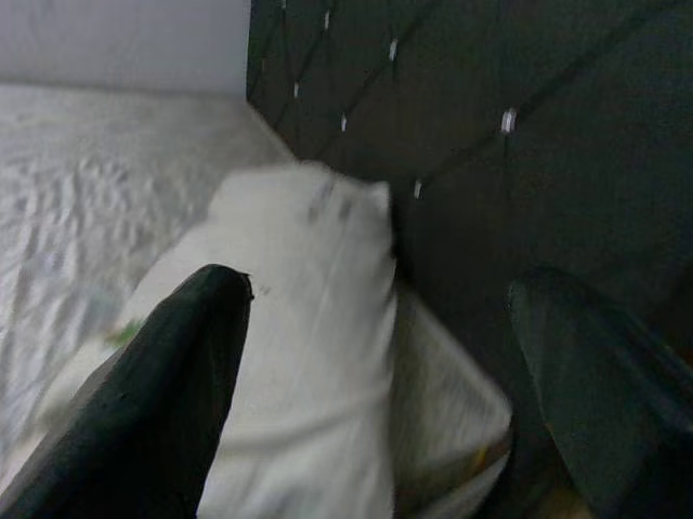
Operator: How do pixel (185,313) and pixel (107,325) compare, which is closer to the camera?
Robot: The nearer one is pixel (185,313).
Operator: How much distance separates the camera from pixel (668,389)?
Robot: It's roughly 0.061 meters from the lens.
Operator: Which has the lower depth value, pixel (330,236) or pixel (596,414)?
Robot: That's pixel (596,414).
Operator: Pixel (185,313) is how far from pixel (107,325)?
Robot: Just about 0.582 meters.
